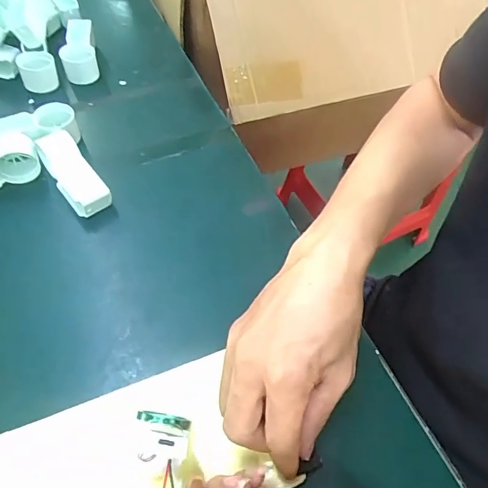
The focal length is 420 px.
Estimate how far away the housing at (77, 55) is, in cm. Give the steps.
Opposite edges: (72, 19), (82, 85)
True size: about 8.7 cm
Apparent size = sqrt((82 - 72)^2 + (85 - 19)^2) = 67 px
Depth = focal length * true size / apparent size = 420 * 8.7 / 67 = 54.5 cm
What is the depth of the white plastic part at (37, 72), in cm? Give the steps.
Opposite edges: (19, 72), (57, 72)
True size: about 4.5 cm
Apparent size = 57 - 19 = 38 px
Depth = focal length * true size / apparent size = 420 * 4.5 / 38 = 49.7 cm
